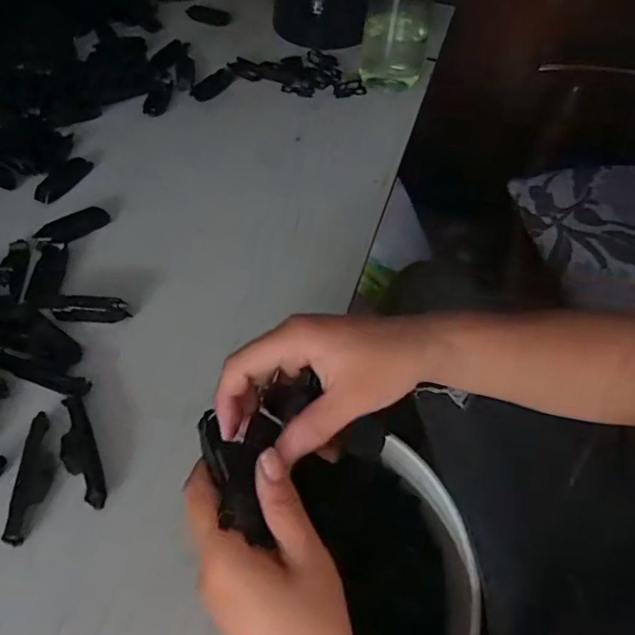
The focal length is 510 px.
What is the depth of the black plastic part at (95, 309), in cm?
41.2
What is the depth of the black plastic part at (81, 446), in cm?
34.5
